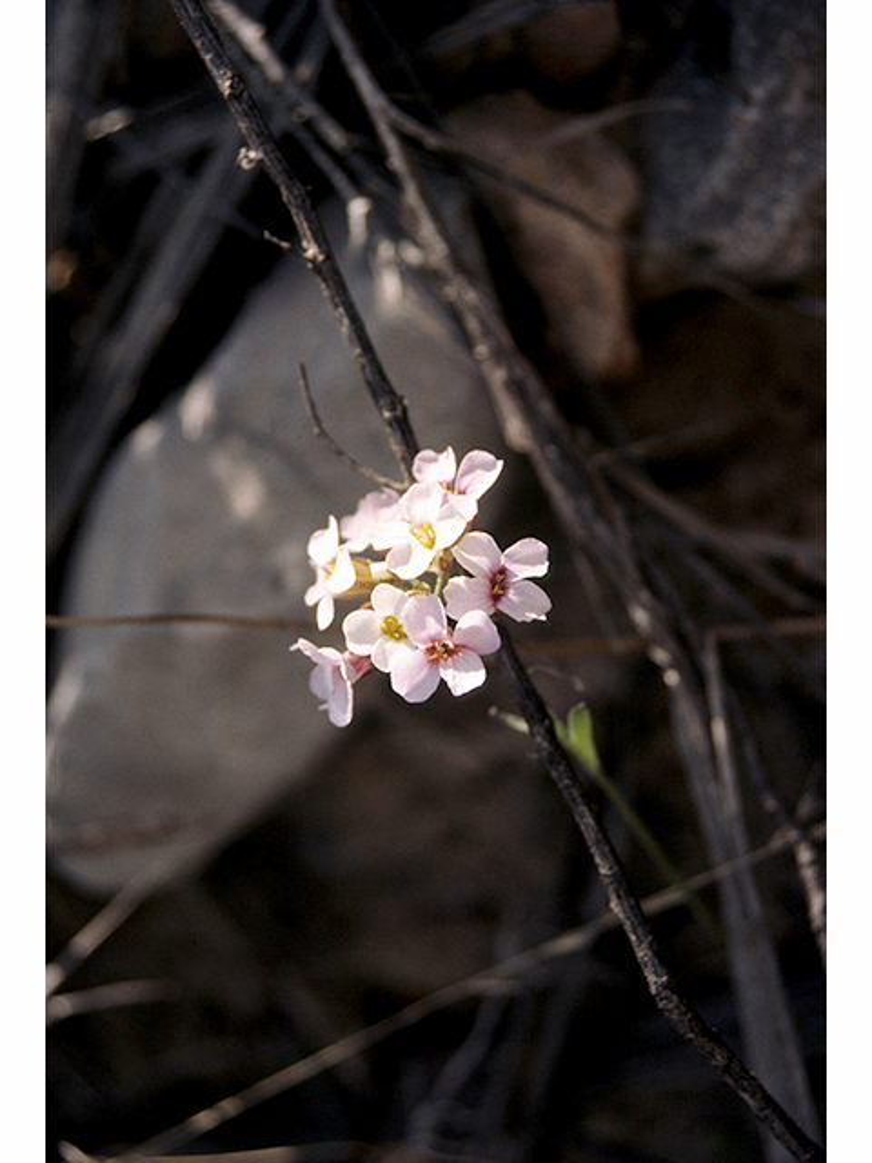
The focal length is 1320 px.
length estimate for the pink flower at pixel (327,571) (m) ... 0.015
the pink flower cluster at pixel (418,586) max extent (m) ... 0.038
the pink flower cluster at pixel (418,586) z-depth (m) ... 0.175
